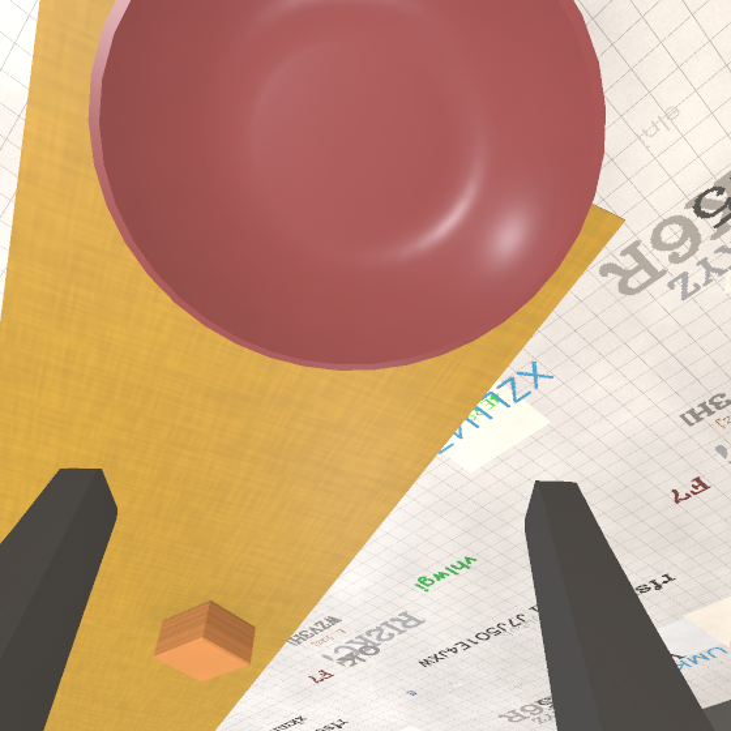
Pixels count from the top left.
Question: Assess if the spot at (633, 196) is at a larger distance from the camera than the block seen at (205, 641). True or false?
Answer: False.

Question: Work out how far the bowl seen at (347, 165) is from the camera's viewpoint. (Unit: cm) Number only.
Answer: 21.9

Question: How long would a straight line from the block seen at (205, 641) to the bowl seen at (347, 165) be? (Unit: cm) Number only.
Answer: 30.7

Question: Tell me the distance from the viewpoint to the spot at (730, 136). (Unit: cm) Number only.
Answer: 21.7

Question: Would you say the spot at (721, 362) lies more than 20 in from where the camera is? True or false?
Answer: False.

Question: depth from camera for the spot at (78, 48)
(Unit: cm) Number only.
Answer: 20.0

